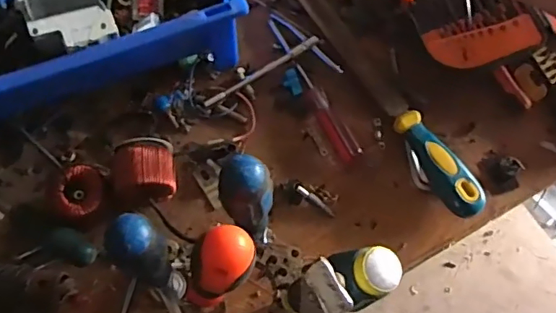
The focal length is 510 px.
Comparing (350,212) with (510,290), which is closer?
(350,212)

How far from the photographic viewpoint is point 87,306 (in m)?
0.432

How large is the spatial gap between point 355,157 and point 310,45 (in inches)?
4.79

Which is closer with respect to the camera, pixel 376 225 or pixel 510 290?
pixel 376 225

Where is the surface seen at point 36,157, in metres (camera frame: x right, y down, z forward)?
(-0.226, 0.001, 0.483)

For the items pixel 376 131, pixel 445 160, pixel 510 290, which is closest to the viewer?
pixel 445 160

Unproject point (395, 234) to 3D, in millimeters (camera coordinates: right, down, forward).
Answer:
(105, 70, 455)

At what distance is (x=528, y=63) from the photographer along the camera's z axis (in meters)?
0.501

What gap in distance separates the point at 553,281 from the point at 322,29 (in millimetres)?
925

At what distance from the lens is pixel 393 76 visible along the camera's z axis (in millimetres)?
503

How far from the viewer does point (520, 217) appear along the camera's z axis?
3.949 ft

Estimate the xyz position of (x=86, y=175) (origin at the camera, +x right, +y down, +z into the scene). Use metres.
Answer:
(-0.164, 0.016, 0.439)

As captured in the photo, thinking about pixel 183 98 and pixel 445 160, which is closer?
pixel 445 160

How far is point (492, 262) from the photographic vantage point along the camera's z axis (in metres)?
1.144

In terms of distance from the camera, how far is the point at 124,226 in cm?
26.5

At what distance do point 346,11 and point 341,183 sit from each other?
0.185m

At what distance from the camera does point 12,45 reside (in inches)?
17.85

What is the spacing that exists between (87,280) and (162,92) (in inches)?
7.48

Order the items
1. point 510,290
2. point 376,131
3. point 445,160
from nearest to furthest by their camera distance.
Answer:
point 445,160, point 376,131, point 510,290

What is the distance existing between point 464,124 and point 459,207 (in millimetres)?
93

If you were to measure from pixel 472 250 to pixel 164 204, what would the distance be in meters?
0.912

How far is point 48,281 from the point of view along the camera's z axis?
1.311 feet

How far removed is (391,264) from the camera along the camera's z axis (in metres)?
0.255
